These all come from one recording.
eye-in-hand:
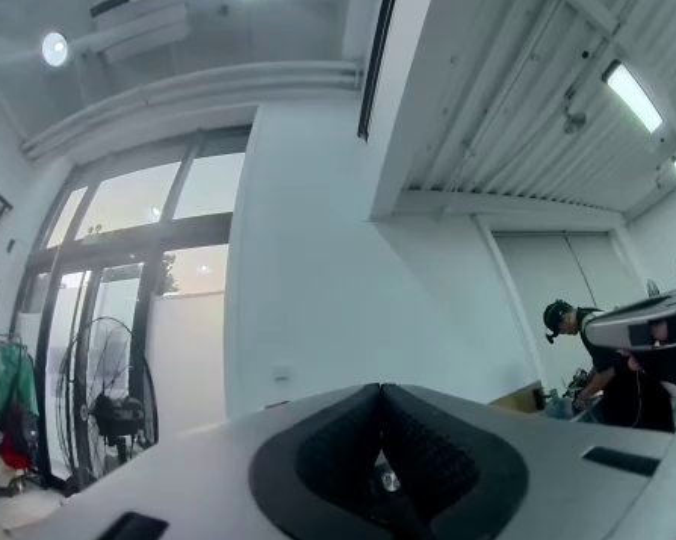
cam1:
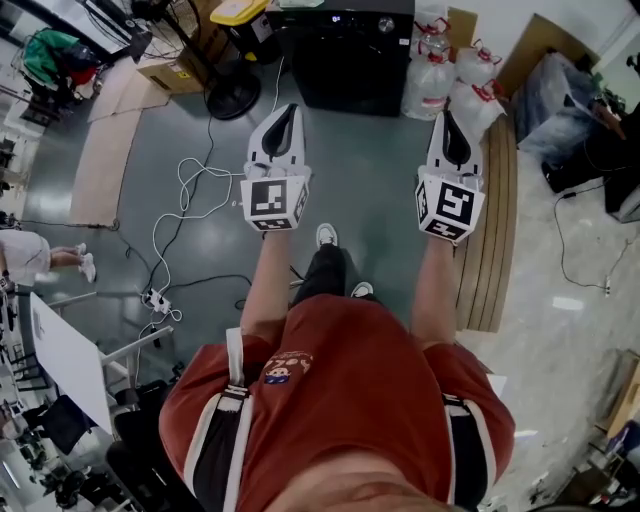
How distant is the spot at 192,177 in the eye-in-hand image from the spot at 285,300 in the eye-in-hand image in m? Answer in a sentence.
The distance from the spot at 285,300 in the eye-in-hand image to the spot at 192,177 in the eye-in-hand image is 2.25 m.

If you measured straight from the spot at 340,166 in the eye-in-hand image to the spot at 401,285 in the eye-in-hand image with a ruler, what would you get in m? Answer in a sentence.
The vector from the spot at 340,166 in the eye-in-hand image to the spot at 401,285 in the eye-in-hand image has a length of 1.42 m.

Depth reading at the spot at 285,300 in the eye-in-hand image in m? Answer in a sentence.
Measured from the camera, the spot at 285,300 in the eye-in-hand image is 1.67 m away.

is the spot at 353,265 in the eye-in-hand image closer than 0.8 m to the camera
nope

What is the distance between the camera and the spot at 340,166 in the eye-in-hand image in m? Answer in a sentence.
Relative to the camera, the spot at 340,166 in the eye-in-hand image sits at a depth of 2.33 m.

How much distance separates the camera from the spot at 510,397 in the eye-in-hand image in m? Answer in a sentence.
The spot at 510,397 in the eye-in-hand image is at a depth of 1.35 m.

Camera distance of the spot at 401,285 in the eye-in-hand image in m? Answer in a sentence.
The spot at 401,285 in the eye-in-hand image lies at roughly 1.78 m from the camera.

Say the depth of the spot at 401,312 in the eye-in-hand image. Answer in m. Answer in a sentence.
Seen from the camera, the spot at 401,312 in the eye-in-hand image lies at a depth of 1.68 m.

